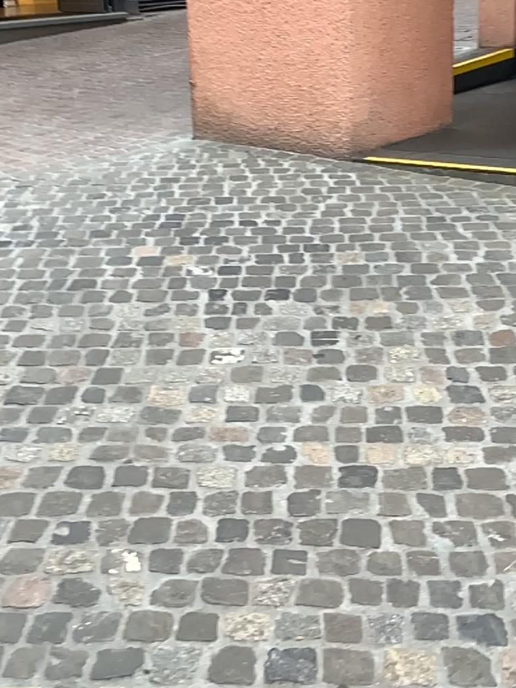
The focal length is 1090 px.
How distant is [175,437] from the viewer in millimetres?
2857

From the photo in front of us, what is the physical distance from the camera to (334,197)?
458cm

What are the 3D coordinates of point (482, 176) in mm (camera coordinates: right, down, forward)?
(972, -725, 4711)

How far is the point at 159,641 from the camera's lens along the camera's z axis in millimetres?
2178

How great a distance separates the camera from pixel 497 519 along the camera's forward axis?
249 centimetres

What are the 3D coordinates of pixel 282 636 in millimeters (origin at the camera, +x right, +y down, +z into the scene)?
(47, 563, 2176)

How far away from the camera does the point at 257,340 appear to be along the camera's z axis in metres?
3.34

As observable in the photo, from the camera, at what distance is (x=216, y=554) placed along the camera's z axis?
95.1 inches

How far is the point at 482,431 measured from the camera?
9.29 feet

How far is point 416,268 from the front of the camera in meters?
3.81

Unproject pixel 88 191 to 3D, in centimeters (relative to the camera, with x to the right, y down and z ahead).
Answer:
(-76, -68, 484)

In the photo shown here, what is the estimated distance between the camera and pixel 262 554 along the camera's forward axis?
7.90 feet
